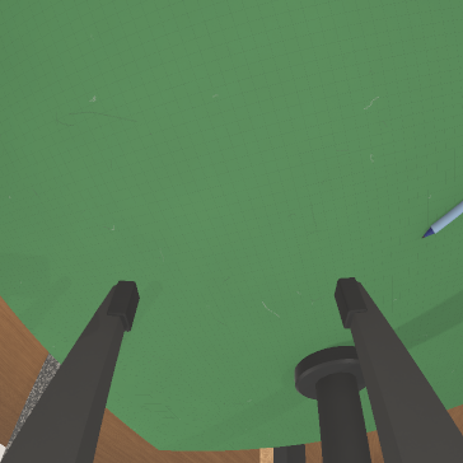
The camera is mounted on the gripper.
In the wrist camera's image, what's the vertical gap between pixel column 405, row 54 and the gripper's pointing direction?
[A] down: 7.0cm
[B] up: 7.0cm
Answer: B
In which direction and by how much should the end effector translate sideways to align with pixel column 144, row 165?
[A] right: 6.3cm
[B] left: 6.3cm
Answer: B
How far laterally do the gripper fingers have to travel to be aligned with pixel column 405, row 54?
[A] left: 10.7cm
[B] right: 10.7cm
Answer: B
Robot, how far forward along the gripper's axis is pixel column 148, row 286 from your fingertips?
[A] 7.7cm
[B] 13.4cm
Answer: B
